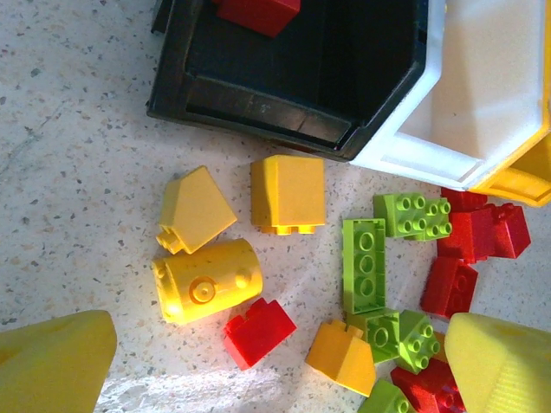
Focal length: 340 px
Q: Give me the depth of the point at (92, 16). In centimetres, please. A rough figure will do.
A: 16 cm
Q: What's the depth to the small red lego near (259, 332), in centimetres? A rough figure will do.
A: 17 cm
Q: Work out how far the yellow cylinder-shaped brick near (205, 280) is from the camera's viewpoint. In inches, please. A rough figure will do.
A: 6 in
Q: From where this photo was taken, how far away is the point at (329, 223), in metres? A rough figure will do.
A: 0.23 m
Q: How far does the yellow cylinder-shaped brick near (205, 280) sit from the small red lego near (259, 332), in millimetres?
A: 39 mm
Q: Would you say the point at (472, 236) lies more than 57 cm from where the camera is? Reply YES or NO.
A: NO
